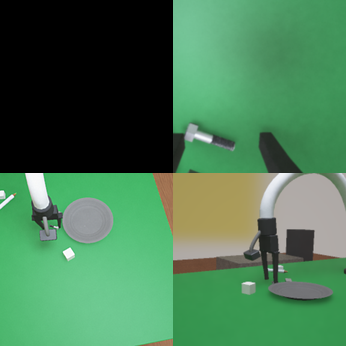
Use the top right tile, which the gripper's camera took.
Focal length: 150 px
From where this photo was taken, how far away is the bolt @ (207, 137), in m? The estimated depth of the bolt @ (207, 137) from the camera is 0.105 m.
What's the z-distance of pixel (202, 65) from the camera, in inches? In this image, the depth of pixel (202, 65) is roughly 3.7 in.
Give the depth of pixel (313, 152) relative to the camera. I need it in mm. Measured from the camera, pixel (313, 152) is 146 mm away.
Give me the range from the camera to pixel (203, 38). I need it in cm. Pixel (203, 38) has a depth from the camera of 9.0 cm.
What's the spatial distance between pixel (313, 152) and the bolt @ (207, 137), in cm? The distance of pixel (313, 152) from the bolt @ (207, 137) is about 9.7 cm.
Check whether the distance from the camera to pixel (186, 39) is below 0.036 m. nope
